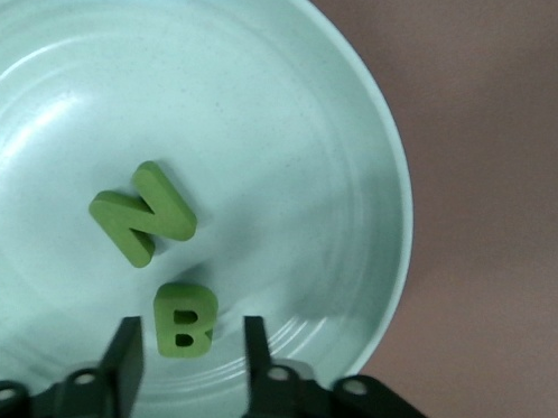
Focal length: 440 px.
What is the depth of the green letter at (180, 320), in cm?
17.6
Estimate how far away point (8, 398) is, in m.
0.105
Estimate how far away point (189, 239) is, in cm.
16.8
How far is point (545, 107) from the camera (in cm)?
14.9
